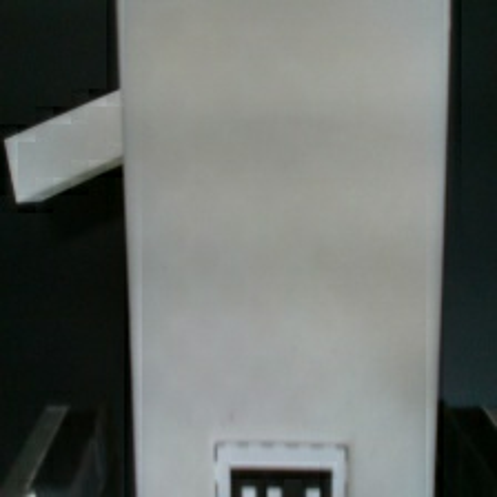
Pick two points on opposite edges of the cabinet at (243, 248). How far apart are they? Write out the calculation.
Physical size ≈ 5.6 cm
Endpoints: (129, 248), (442, 248)
Size in the image = 442 - 129 = 313 px
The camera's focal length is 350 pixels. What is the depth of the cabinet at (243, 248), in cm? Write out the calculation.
Distance from the camera = focal length × physical size / size in the image = 350 × 5.6 / 313 = 6.3 cm
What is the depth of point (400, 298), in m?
0.063
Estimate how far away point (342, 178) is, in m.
0.061
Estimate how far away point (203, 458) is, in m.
0.069
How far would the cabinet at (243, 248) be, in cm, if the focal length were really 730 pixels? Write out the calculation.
Distance from the camera = focal length × physical size / size in the image = 730 × 5.6 / 313 = 13.1 cm
